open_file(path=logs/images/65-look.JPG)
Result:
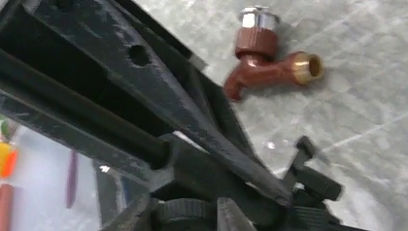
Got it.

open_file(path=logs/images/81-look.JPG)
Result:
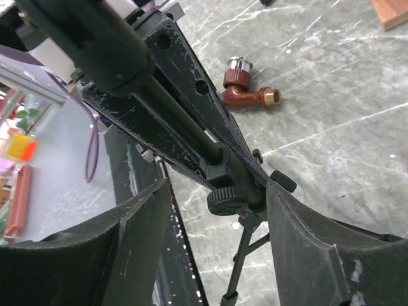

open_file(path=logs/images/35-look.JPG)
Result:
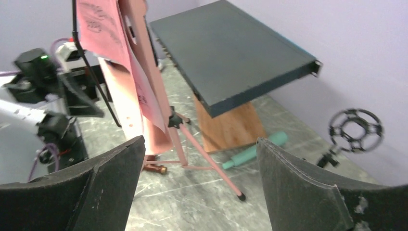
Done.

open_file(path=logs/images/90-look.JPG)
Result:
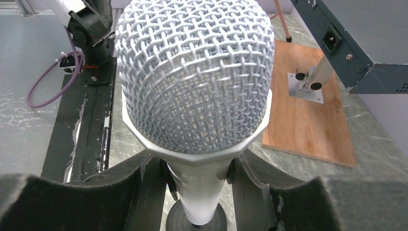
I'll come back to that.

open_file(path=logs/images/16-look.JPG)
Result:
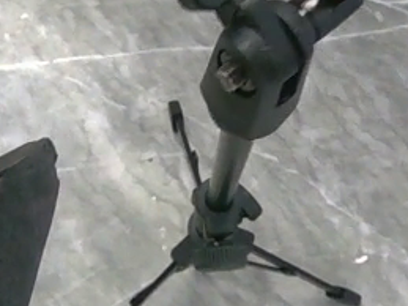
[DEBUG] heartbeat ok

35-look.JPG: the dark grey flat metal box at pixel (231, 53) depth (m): 0.535
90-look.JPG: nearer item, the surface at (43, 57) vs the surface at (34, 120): surface at (34, 120)
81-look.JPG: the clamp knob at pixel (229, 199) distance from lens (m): 0.138
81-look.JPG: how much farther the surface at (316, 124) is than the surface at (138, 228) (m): 0.210
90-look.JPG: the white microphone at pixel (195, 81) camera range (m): 0.059
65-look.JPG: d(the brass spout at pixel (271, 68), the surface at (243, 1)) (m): 0.143
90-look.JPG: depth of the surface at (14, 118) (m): 0.471
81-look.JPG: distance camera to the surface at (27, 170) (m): 0.842
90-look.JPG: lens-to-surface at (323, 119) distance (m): 0.547
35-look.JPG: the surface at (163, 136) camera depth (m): 0.202
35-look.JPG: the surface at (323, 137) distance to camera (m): 0.721
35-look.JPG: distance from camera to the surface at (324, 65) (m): 0.603
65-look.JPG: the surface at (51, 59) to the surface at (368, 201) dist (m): 0.206
